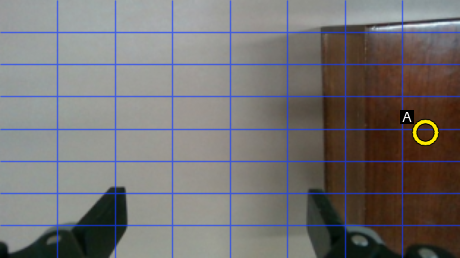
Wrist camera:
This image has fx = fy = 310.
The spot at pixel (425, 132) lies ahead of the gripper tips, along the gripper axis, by 7.3 in.
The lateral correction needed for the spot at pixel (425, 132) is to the right.
